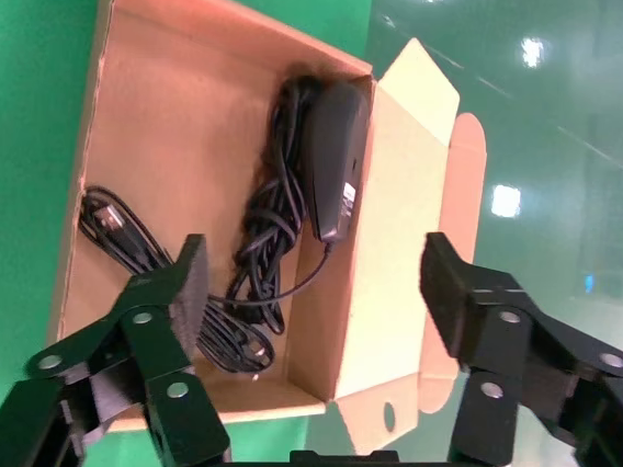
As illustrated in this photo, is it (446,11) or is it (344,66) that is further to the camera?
(446,11)

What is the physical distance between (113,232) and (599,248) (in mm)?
715

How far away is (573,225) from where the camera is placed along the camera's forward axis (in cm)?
67.4

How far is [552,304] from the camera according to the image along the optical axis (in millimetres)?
643

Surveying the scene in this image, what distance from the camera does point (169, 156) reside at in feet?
0.997

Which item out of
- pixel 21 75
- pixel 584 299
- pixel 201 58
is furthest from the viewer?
pixel 584 299

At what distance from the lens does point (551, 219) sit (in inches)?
24.84

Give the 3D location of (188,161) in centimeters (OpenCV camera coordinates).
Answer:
(-8.2, -4.7, 31.2)

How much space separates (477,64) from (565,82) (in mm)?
202

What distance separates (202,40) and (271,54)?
47mm

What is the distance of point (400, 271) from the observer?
439mm

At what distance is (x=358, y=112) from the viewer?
0.326 m

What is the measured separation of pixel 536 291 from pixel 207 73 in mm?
496

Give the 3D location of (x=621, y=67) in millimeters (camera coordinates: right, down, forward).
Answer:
(475, -255, 755)

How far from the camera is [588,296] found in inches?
28.10

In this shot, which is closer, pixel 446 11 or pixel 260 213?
pixel 260 213

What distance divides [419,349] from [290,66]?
0.947 feet

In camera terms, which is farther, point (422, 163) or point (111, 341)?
point (422, 163)

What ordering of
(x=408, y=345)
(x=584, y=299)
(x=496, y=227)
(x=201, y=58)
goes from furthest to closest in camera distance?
1. (x=584, y=299)
2. (x=496, y=227)
3. (x=408, y=345)
4. (x=201, y=58)

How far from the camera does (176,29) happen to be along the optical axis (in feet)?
0.980

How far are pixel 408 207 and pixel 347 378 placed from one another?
168mm

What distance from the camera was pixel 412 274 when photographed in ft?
1.486

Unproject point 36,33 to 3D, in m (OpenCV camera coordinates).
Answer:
(-0.151, -0.110, 0.255)
